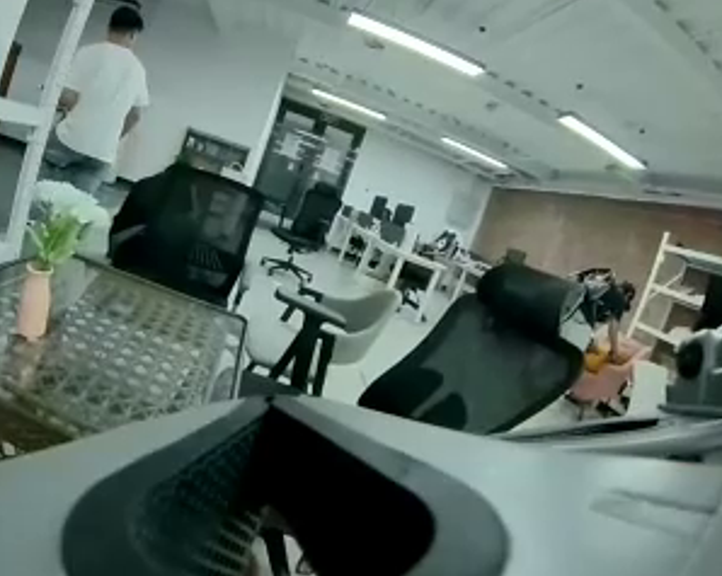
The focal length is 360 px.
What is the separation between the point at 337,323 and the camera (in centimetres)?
114.7

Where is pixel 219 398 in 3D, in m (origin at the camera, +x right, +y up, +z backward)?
(-0.257, -0.217, -0.654)

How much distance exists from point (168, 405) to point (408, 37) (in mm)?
2983

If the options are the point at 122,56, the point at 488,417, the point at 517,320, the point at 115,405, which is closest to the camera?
the point at 115,405

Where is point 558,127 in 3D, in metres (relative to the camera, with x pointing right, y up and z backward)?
(2.355, 1.735, -3.917)

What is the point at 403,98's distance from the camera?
463.8 centimetres

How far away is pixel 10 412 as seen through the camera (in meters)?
0.352

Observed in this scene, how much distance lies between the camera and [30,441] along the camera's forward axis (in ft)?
1.189

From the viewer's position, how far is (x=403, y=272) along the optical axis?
4630 millimetres

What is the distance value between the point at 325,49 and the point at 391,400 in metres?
4.379

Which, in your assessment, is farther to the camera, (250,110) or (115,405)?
(250,110)

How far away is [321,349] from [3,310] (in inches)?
37.52

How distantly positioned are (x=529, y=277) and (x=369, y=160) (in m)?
4.101

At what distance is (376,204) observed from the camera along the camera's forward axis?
4.755 metres

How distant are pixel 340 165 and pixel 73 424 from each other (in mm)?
4625

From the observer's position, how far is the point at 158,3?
3.249 m

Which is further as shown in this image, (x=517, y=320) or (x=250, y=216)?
(x=250, y=216)

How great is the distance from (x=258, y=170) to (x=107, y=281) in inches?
154.53

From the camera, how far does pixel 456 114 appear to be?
15.636 ft

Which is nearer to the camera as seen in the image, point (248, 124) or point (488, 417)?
point (488, 417)

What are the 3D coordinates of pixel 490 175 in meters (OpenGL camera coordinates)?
(1.976, 1.608, -5.358)

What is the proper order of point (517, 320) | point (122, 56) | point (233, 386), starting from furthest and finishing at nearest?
point (122, 56) → point (517, 320) → point (233, 386)

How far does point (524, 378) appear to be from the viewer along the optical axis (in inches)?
35.28
